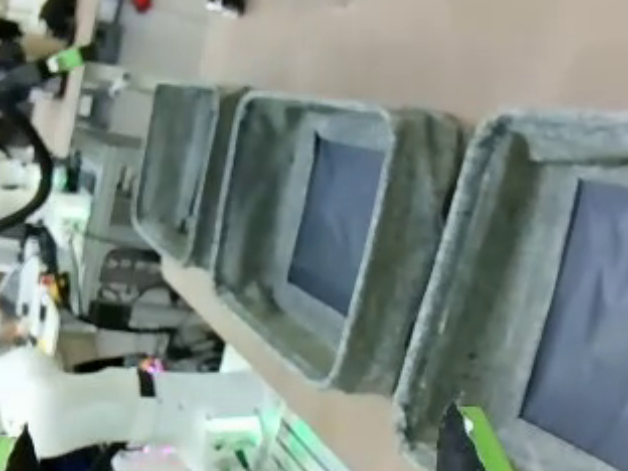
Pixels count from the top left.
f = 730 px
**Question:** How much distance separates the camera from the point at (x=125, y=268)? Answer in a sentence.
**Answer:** The camera is separated from the point at (x=125, y=268) by 238.5 centimetres.

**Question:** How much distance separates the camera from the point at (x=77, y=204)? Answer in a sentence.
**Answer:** The camera is separated from the point at (x=77, y=204) by 236.7 centimetres.

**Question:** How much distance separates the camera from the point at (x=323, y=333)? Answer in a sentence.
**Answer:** The camera is separated from the point at (x=323, y=333) by 69.8 centimetres.

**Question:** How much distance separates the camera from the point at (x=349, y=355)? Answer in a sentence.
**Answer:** The camera is separated from the point at (x=349, y=355) by 53.9 centimetres.

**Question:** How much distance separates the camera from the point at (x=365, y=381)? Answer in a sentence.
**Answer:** The camera is separated from the point at (x=365, y=381) by 55.6 centimetres.

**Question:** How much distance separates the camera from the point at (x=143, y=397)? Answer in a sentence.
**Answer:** The camera is separated from the point at (x=143, y=397) by 101.9 centimetres.

